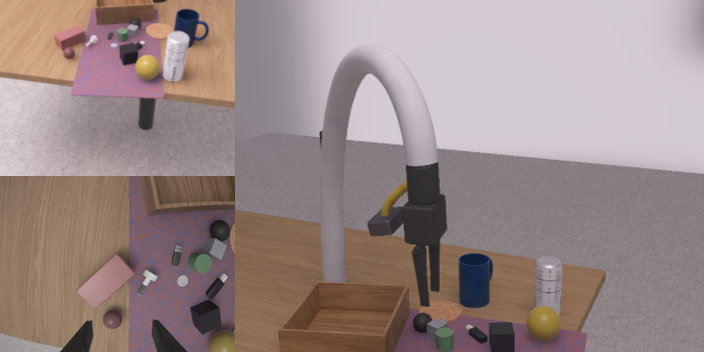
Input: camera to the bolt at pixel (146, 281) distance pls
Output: The estimated depth of the bolt at pixel (146, 281) from the camera is 28.3cm.
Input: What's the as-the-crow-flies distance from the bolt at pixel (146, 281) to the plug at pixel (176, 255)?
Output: The distance from the bolt at pixel (146, 281) to the plug at pixel (176, 255) is 7.0cm.
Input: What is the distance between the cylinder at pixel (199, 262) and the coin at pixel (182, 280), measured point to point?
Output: The actual distance between the cylinder at pixel (199, 262) and the coin at pixel (182, 280) is close to 5.2cm.
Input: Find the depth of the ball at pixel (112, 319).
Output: The ball at pixel (112, 319) sits 27.7cm from the camera.
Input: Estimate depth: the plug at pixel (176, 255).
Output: In camera coordinates, the plug at pixel (176, 255) has a depth of 28.6cm.
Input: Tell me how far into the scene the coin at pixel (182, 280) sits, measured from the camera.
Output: From where the picture was taken, the coin at pixel (182, 280) is about 29.9cm away.
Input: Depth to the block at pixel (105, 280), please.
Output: The distance from the camera to the block at pixel (105, 280) is 25.9cm.
